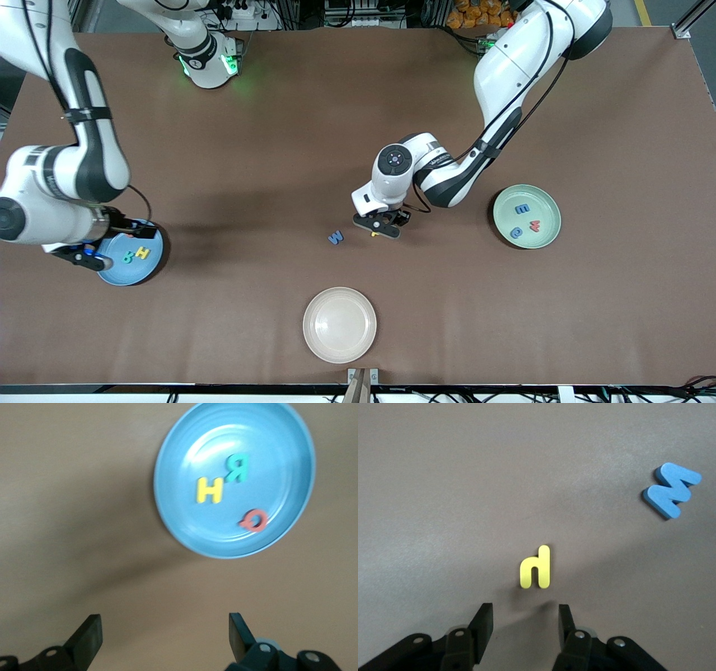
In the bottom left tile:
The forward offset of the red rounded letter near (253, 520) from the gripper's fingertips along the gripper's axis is 6 inches.
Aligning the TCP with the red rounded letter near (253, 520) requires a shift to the right.
